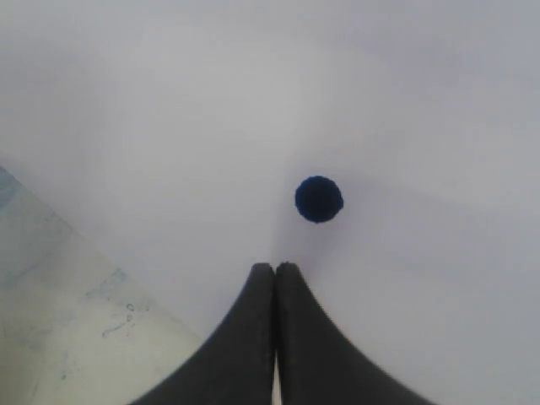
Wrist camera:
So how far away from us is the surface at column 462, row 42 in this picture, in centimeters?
It's roughly 14.5 centimeters from the lens.

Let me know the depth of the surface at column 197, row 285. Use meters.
Around 0.140 meters.

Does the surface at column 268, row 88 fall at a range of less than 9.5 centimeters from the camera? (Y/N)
N.

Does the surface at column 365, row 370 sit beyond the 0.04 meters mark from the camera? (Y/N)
Y.

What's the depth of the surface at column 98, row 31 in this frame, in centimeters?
Depth: 15.3 centimeters.

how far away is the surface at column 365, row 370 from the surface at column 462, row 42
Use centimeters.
Approximately 12.1 centimeters.

